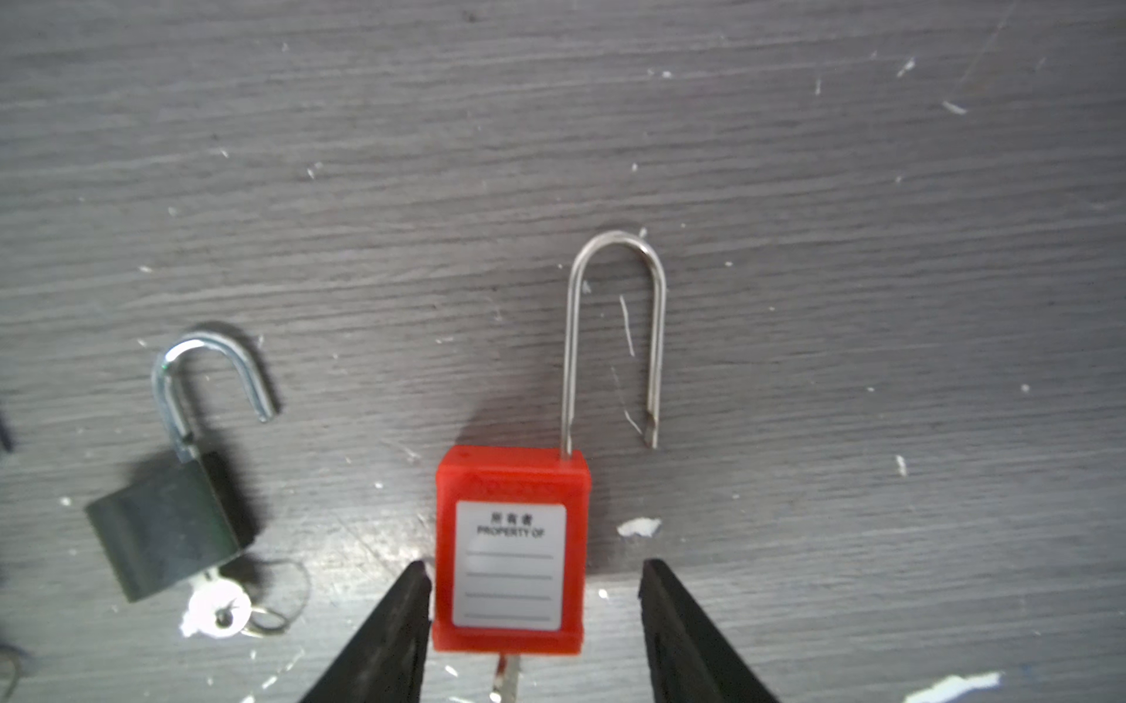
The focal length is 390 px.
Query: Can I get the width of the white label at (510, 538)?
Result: About 2.6 centimeters across.
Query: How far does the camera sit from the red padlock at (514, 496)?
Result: The red padlock at (514, 496) sits about 9.7 centimeters away.
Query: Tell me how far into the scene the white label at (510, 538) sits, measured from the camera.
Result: Maybe 9.7 centimeters.
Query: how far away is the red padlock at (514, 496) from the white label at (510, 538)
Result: Estimated: 1.0 centimeters.
